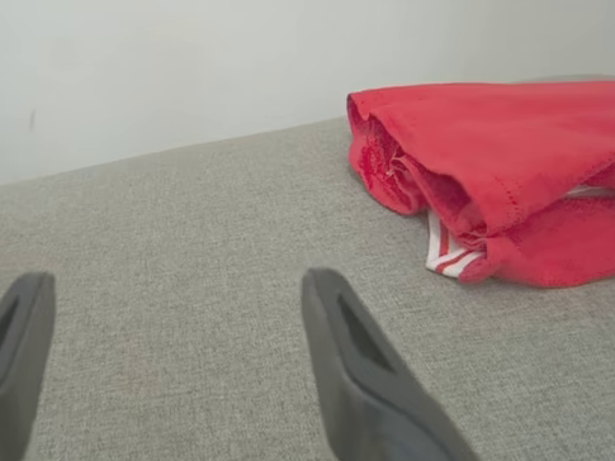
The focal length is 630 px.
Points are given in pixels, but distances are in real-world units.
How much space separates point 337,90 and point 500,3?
0.156 meters

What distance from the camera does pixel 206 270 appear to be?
27.9 centimetres

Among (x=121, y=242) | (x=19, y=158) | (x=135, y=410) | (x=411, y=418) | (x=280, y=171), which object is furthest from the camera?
(x=19, y=158)

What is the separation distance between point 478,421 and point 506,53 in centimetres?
48.2

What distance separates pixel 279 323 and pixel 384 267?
5.6cm

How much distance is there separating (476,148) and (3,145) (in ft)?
1.473

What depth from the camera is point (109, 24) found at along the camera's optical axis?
52.8 centimetres

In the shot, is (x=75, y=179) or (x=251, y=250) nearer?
(x=251, y=250)

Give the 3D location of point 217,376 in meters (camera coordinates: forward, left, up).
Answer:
(0.221, 0.032, -0.053)

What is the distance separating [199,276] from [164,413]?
0.259 feet

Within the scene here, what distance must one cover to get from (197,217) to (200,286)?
6.6 centimetres

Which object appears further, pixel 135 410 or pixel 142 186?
pixel 142 186

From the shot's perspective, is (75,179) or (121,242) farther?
(75,179)

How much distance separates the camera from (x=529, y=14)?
59.9 centimetres

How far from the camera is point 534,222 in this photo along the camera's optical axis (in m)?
0.256

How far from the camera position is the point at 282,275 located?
27.1 centimetres

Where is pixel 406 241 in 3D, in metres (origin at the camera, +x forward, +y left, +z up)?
(0.288, -0.044, -0.005)

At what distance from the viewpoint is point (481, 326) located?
9.38 inches

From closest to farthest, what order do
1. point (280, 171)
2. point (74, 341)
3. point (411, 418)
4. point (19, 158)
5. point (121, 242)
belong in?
1. point (411, 418)
2. point (74, 341)
3. point (121, 242)
4. point (280, 171)
5. point (19, 158)

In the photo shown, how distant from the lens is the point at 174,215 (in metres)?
0.326

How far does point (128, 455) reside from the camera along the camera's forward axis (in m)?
0.194

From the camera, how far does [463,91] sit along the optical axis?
365mm

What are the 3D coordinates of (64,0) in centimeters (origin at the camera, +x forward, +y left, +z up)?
(51.1, 20.5, 19.6)
